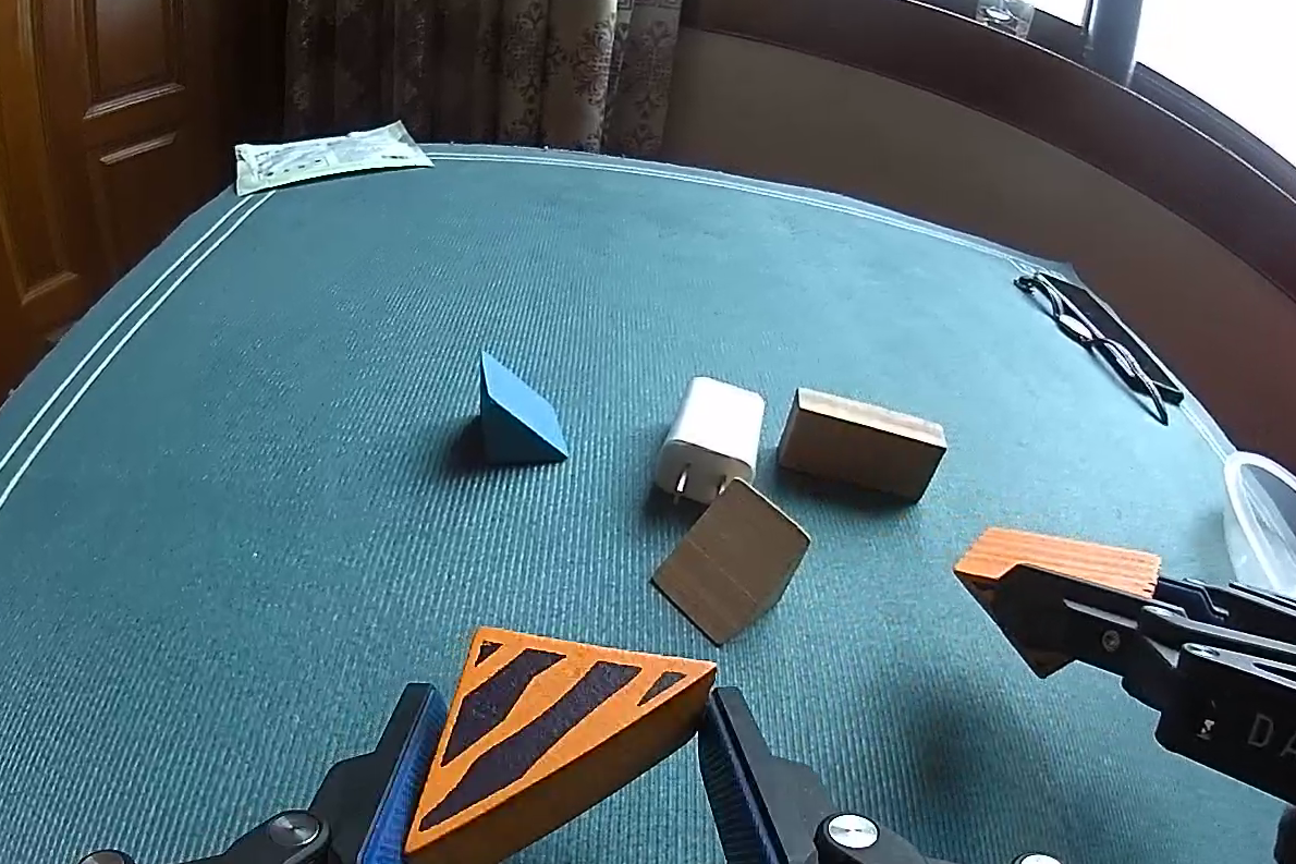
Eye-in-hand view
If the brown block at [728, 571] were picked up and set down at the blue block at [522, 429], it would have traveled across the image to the left.
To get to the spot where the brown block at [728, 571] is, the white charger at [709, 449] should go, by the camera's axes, 0 mm right, 36 mm down and 22 mm back.
